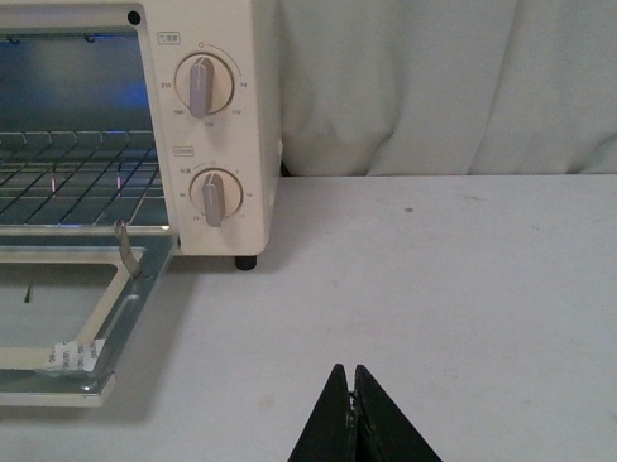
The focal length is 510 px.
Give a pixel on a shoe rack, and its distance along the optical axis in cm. I don't see any shoe rack in this image.
How far is the surface at (x=277, y=62) to the surface at (x=387, y=167)? Use cm. 17.2 centimetres.
Does the camera see the surface at (x=349, y=283) at a greater distance than the surface at (x=139, y=409)? (yes/no) Yes.
Give the pixel coordinates of the oven. (x=225, y=106)
